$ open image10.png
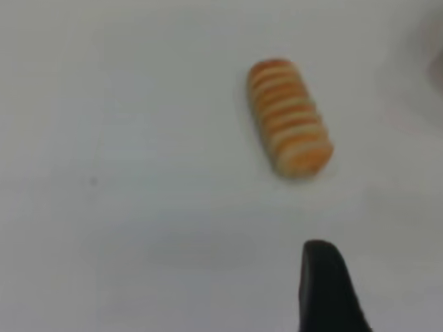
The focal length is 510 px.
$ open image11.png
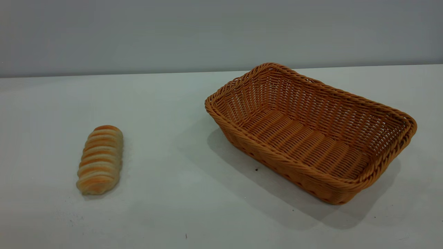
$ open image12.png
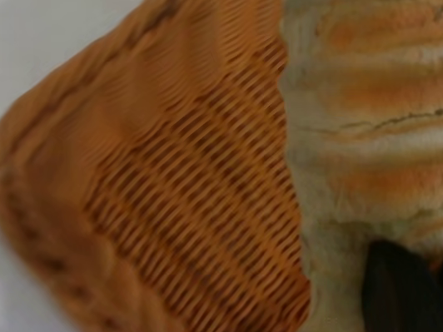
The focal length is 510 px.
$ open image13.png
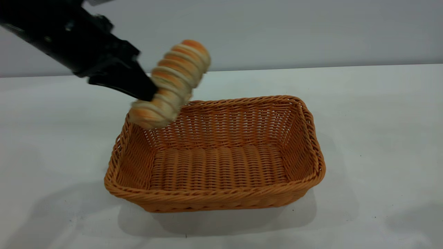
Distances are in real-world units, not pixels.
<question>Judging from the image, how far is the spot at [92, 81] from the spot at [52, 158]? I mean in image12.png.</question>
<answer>Estimated: 4.7 centimeters.</answer>
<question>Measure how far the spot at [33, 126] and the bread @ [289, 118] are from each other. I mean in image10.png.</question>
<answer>roughly 27.3 centimeters</answer>
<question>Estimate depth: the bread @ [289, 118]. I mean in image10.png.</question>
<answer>51.7 centimeters, roughly.</answer>
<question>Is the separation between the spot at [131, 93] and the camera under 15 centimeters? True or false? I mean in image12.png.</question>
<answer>false</answer>
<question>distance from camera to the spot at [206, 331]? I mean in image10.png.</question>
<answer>About 44.1 centimeters from the camera.</answer>
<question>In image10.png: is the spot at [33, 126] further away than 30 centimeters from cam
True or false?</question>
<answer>true</answer>
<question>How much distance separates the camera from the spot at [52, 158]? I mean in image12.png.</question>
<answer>It's roughly 27.1 centimeters from the lens.</answer>
